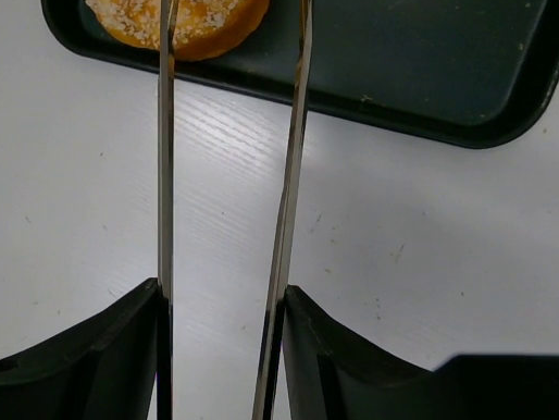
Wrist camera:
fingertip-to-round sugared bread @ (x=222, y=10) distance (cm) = 16.3
